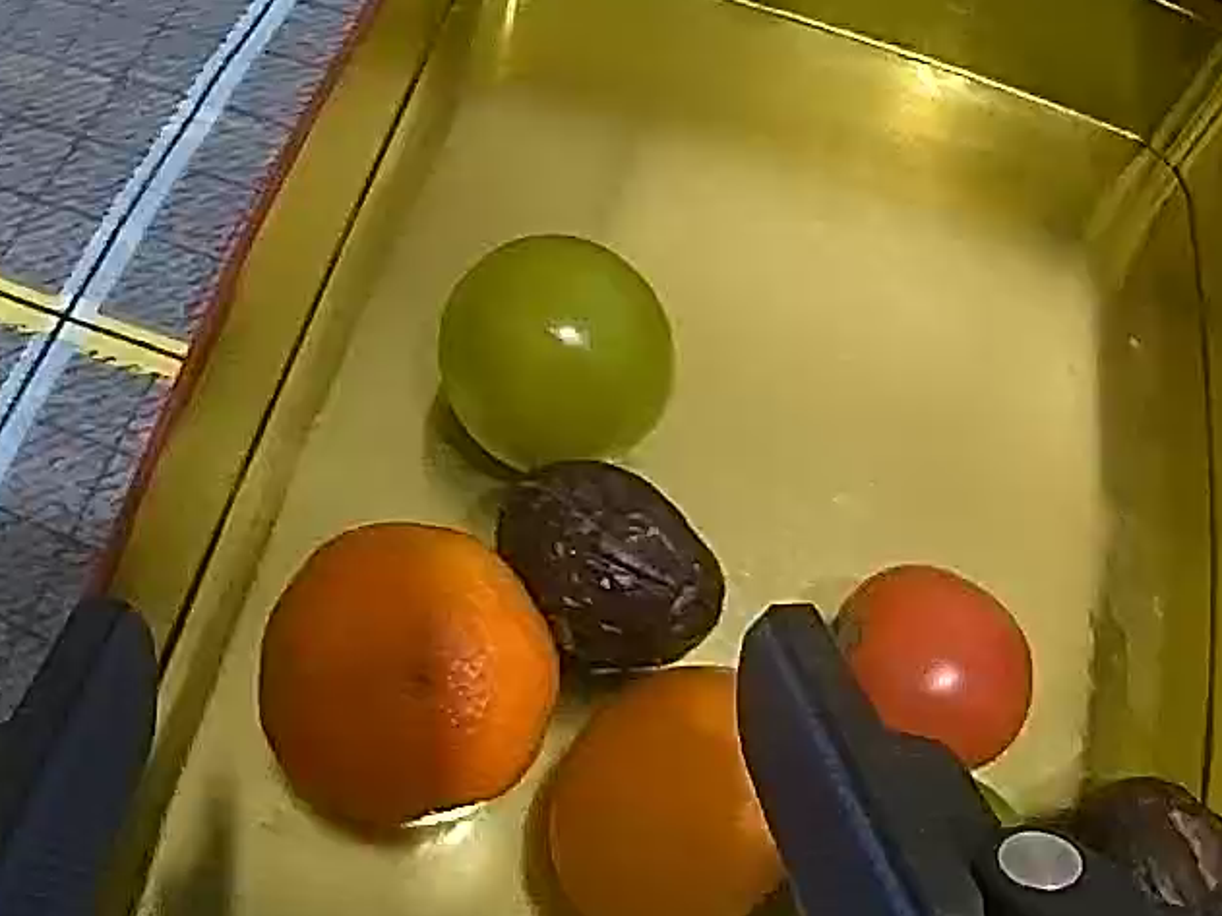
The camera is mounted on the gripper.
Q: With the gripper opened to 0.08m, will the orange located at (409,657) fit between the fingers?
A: Yes
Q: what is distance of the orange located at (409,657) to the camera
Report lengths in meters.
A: 0.143m
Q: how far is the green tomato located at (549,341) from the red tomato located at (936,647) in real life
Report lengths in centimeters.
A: 7.1cm
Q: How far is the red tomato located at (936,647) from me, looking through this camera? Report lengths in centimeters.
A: 15.2cm
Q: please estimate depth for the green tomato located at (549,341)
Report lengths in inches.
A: 6.7in
